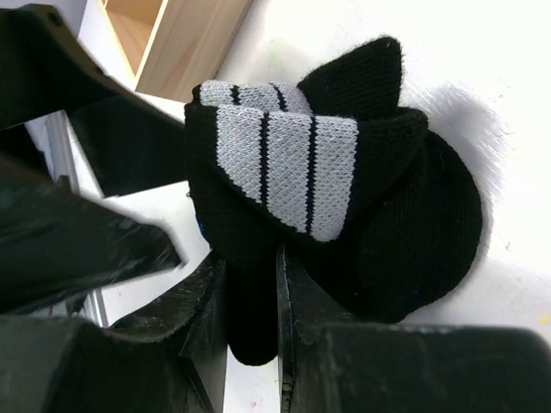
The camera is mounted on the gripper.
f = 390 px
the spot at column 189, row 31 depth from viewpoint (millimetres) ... 233
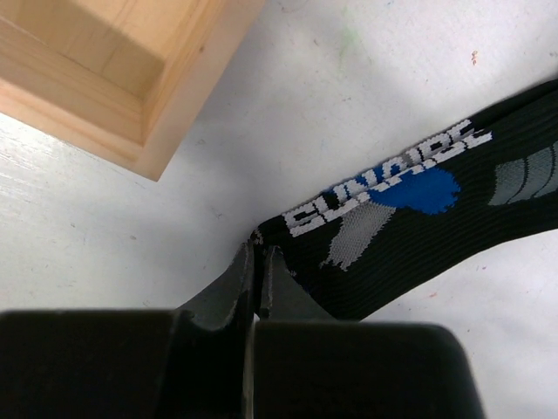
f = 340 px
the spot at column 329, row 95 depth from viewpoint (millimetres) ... 136
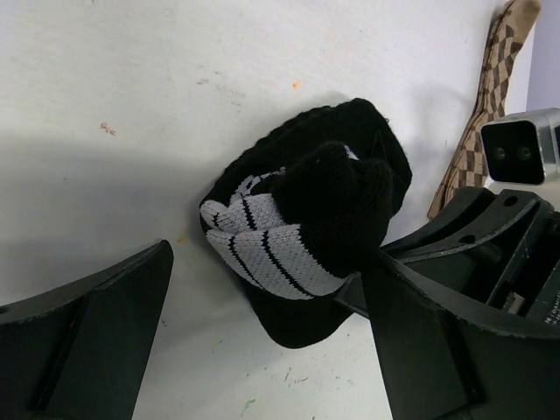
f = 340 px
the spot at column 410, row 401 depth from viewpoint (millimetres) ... 95
